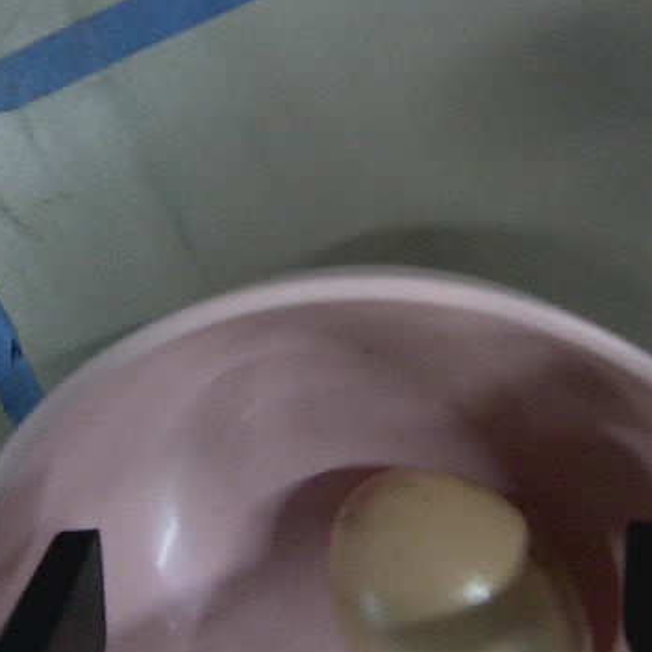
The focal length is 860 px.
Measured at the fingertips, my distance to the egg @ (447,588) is 19 mm.
